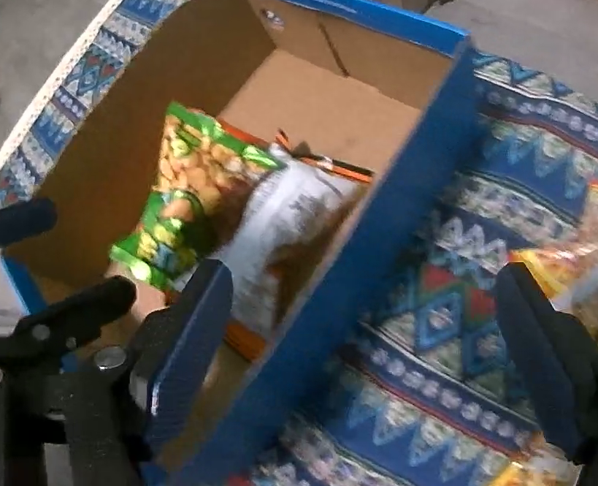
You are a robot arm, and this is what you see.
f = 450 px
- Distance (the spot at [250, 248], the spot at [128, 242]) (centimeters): 10.3
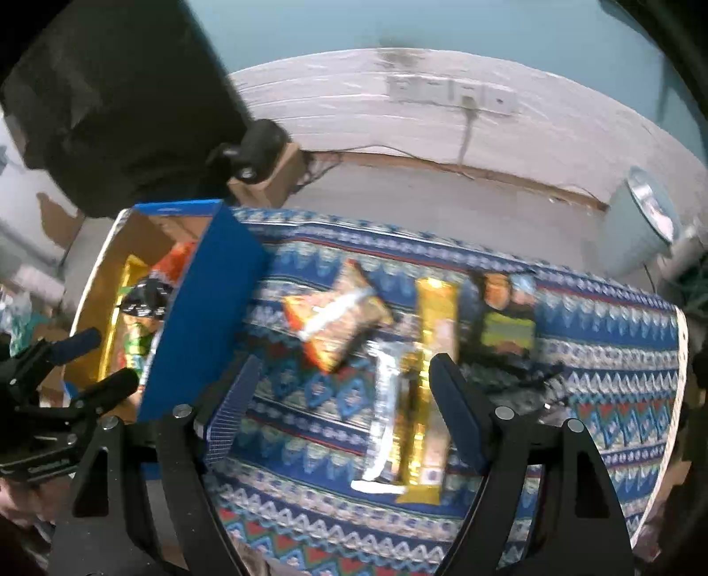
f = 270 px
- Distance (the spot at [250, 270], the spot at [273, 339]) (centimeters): 8.7
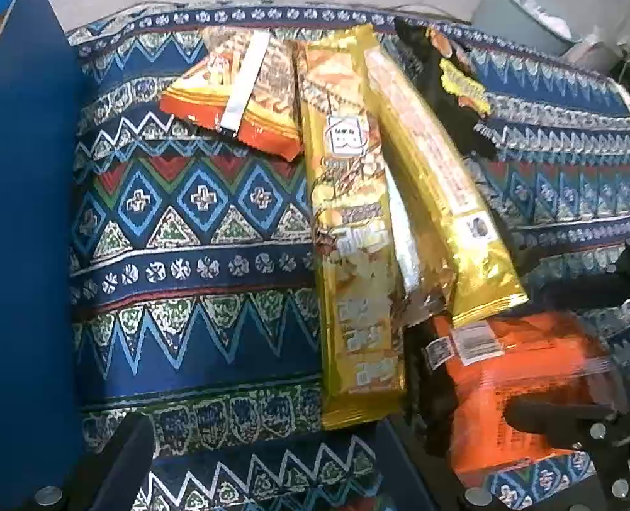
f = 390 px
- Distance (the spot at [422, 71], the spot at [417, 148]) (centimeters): 10.2
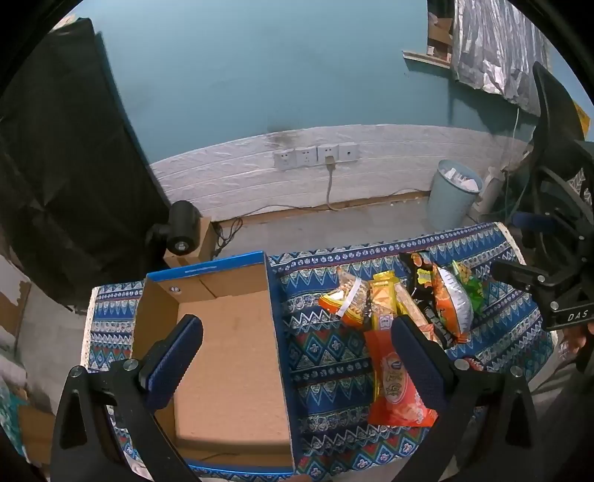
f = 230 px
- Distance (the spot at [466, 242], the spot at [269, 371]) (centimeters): 50.8
